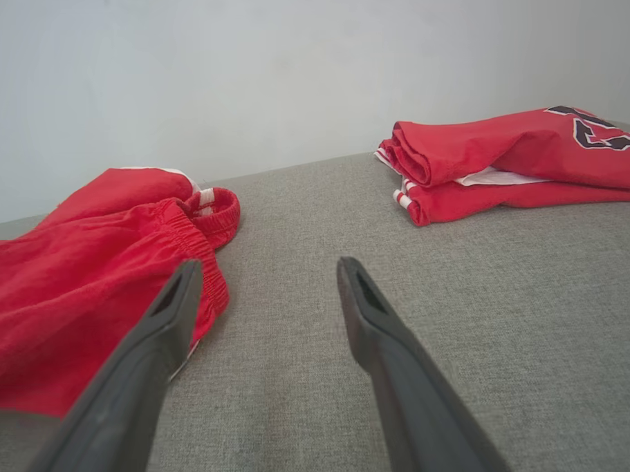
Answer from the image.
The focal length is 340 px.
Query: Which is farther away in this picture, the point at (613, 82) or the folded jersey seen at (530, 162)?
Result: The point at (613, 82).
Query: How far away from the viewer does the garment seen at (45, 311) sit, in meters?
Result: 0.140 meters.
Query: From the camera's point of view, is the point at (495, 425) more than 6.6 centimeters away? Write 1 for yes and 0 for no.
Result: 1
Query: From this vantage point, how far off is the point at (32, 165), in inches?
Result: 21.9 inches.
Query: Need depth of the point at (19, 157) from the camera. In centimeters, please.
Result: 54.6 centimeters.
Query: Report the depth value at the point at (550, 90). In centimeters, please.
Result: 52.3 centimeters.
